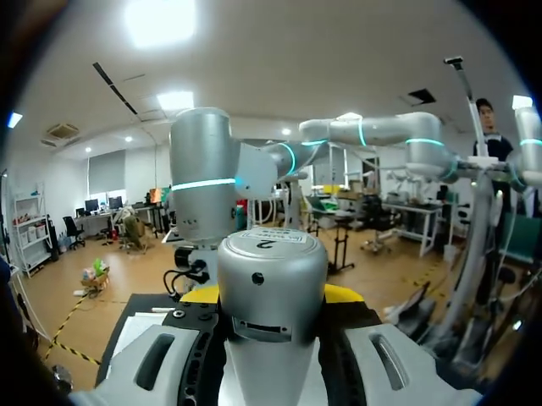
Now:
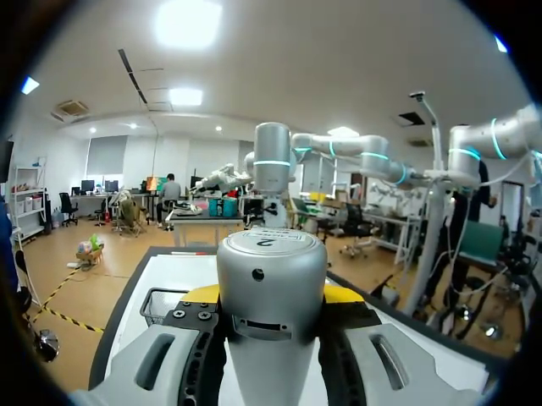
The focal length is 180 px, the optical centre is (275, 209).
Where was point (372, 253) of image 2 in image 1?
[394, 246]
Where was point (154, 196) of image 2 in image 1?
[159, 208]
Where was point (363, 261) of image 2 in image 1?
[387, 256]
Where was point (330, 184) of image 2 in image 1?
[342, 175]
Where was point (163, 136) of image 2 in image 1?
[162, 145]
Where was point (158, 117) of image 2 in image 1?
[152, 126]
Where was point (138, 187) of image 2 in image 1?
[142, 200]
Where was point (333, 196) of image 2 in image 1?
[347, 187]
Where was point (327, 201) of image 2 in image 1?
[341, 193]
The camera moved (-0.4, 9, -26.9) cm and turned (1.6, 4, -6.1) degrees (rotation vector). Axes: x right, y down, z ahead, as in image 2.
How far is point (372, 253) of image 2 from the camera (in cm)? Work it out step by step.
Same point in image 1: (394, 246)
Lens distortion: too large to triangulate
Estimated depth: about 300.1 cm
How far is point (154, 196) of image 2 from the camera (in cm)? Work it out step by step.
Same point in image 1: (159, 208)
Lens distortion: too large to triangulate
Estimated depth: about 374.7 cm
